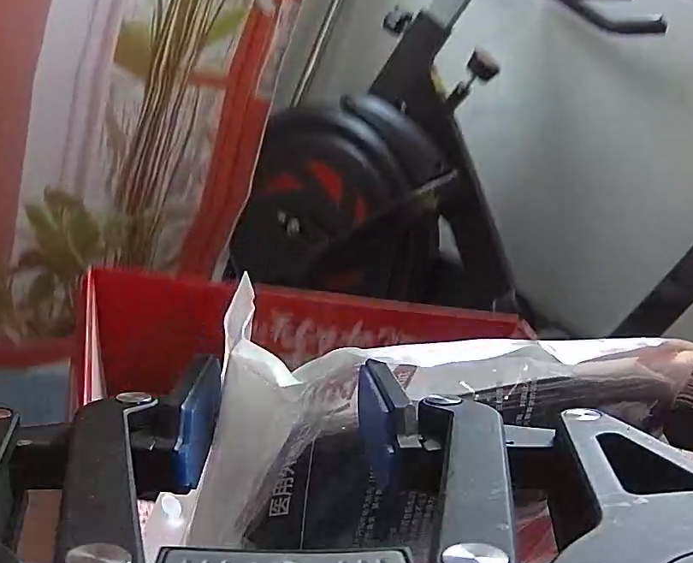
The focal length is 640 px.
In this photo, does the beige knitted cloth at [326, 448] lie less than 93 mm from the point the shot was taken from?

This image doesn't seem to have a beige knitted cloth in it.

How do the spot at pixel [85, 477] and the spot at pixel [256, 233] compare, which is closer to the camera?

the spot at pixel [85, 477]

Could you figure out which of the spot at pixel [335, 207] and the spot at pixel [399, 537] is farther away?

the spot at pixel [335, 207]

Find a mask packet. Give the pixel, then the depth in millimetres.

[299, 412], 157 mm

